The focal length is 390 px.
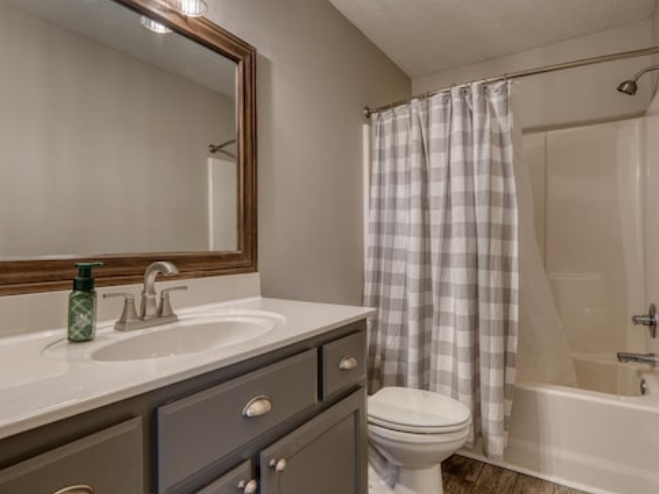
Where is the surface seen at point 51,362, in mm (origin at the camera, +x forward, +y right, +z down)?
(765, -525, 219)

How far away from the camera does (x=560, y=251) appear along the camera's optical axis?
8.10ft

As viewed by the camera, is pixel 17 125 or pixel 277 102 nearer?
pixel 17 125

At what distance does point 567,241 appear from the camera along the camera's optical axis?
8.03 ft

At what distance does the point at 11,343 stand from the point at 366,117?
1.90 meters

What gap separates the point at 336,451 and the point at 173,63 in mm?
1333

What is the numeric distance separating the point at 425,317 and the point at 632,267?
139cm

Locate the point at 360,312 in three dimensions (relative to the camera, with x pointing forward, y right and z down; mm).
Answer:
(1217, 99, 205)

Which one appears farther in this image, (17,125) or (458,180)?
(458,180)

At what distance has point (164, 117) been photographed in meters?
1.29

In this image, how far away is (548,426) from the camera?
69.9 inches

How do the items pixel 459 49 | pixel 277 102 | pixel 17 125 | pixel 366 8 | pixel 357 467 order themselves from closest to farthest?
pixel 17 125, pixel 357 467, pixel 277 102, pixel 366 8, pixel 459 49

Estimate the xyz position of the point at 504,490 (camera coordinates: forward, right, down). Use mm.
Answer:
(1698, 786, 1090)

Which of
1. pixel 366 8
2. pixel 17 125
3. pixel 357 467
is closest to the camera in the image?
pixel 17 125

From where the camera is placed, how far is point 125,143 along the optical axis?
3.93 feet

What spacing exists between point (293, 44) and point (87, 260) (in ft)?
4.22

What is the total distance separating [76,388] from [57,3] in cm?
100

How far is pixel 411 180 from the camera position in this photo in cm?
200

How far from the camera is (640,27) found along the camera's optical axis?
208 centimetres

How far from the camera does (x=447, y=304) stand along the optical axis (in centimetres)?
189

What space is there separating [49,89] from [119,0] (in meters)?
0.35

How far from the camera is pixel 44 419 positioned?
0.54 metres

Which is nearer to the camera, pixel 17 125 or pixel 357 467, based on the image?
pixel 17 125
